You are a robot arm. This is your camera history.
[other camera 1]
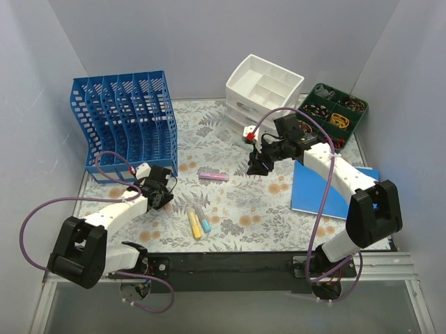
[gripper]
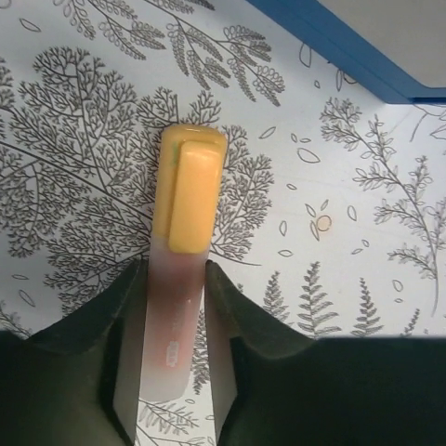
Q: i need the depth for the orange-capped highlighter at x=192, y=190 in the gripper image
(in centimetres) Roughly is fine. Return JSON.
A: {"answer_cm": 12}
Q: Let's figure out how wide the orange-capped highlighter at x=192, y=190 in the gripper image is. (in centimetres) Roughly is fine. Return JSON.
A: {"answer_cm": 2}
